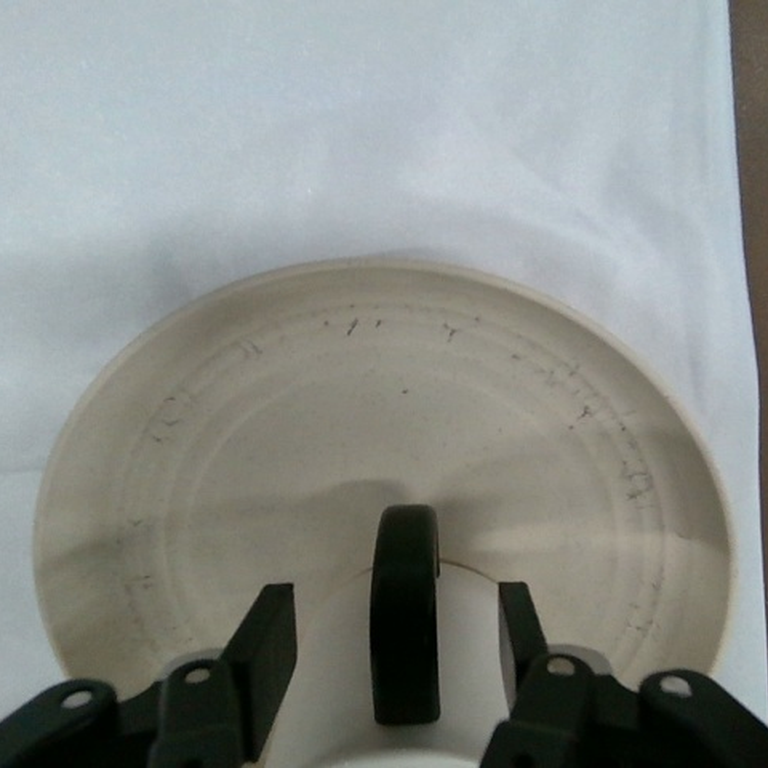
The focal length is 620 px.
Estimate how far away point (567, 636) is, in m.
0.230
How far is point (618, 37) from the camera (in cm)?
17.9
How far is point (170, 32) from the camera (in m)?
0.182
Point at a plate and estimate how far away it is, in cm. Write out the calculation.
Position in the image: (234, 456)
Endpoints: (43, 481), (708, 466)
Size in the image = sqrt((708 - 43)**2 + (481 - 466)**2) = 665 px
Physical size ~ 22.4 cm
Depth = focal length * physical size / size in the image = 620 * 22.4 / 665 = 20.9 cm
